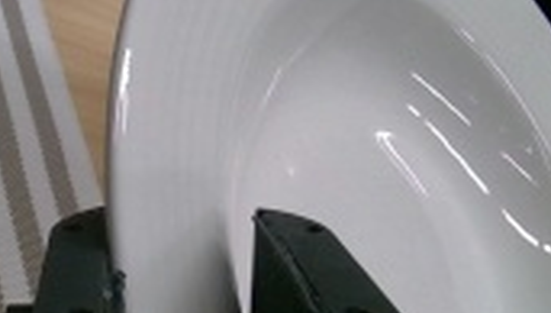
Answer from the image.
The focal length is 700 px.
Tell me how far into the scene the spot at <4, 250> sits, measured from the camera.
The camera is 23.3 centimetres from the spot at <4, 250>.
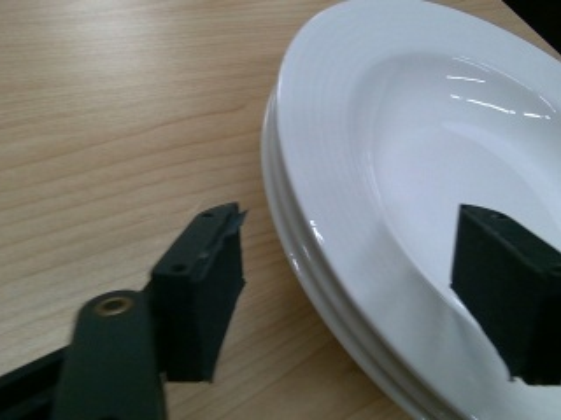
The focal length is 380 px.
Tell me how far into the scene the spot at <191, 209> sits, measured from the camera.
The camera is 15.2 centimetres from the spot at <191, 209>.
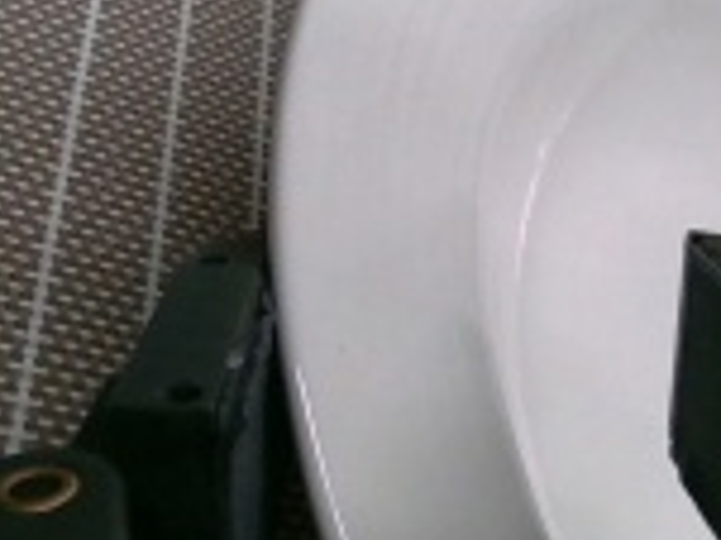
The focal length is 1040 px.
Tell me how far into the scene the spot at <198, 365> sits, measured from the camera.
The camera is 7.5 centimetres from the spot at <198, 365>.
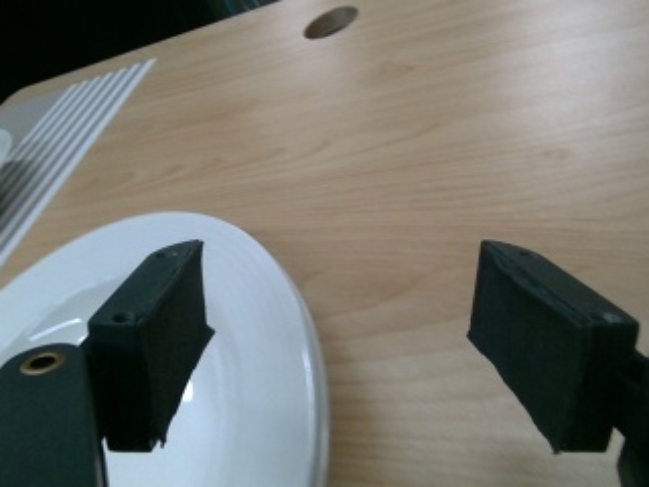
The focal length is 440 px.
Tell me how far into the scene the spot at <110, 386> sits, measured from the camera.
The camera is 7.0 centimetres from the spot at <110, 386>.
